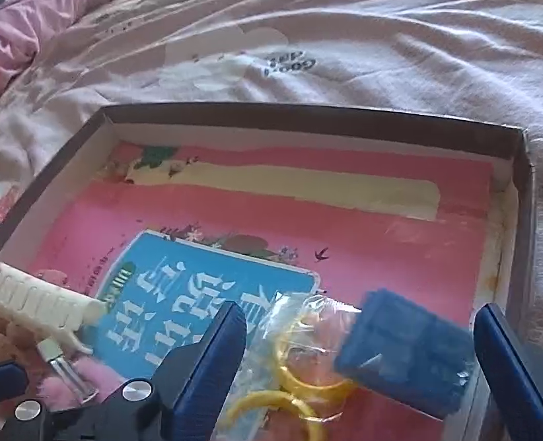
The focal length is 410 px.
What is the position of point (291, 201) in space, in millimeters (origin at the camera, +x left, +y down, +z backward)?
(-11, -10, -217)

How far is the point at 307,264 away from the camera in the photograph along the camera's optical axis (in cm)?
18.8

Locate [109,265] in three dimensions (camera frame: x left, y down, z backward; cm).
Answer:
(9.8, 2.7, -22.8)

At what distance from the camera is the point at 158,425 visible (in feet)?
0.245

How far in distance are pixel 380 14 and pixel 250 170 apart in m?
0.190

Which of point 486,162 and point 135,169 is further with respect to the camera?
point 135,169

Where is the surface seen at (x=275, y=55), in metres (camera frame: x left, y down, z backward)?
(0.001, -0.141, -0.331)

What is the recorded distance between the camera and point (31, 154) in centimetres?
36.2

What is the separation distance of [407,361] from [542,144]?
0.439 ft

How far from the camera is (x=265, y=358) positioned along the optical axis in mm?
152

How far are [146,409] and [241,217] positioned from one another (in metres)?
0.151

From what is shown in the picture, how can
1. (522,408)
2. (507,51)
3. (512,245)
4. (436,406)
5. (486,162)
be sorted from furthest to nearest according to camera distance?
(507,51) → (486,162) → (512,245) → (436,406) → (522,408)

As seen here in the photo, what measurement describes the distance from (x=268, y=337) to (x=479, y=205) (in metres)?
0.115

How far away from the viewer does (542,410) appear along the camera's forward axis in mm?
62

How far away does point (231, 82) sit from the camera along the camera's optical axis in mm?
328

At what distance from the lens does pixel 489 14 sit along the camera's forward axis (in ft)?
0.899

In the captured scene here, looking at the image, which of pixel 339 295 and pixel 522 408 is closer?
pixel 522 408

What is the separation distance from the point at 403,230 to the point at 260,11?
13.73 inches

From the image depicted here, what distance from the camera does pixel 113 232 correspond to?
0.818 feet

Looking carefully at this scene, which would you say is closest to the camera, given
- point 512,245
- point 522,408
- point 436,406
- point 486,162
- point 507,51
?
point 522,408

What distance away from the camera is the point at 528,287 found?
0.110m

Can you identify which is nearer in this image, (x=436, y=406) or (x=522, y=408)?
(x=522, y=408)

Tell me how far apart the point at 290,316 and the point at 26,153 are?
0.364 metres
